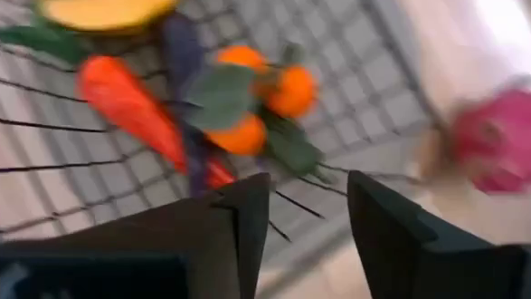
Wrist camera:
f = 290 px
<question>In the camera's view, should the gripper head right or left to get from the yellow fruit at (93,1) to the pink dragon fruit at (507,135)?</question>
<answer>right</answer>
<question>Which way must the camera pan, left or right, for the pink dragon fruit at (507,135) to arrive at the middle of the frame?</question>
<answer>right</answer>
